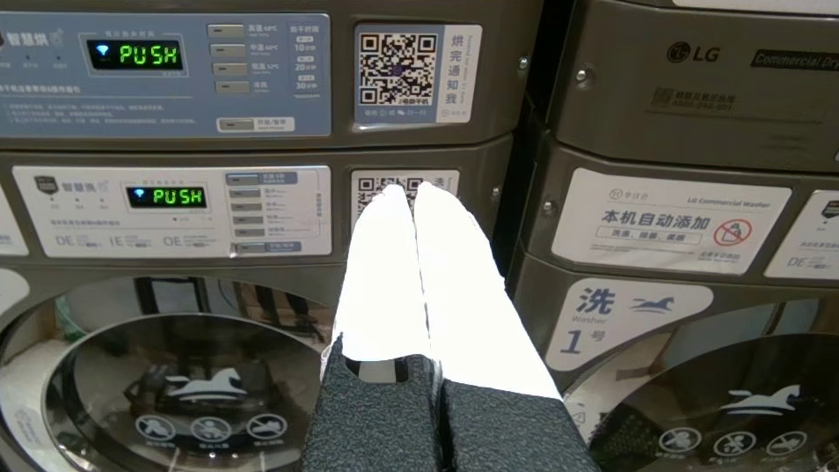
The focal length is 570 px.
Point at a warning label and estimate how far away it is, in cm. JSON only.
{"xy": [649, 223], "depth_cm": 54.4}
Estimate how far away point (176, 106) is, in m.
0.46
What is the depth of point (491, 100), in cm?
49.1
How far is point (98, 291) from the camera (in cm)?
60.0
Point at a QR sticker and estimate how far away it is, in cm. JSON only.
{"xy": [395, 54], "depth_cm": 45.4}
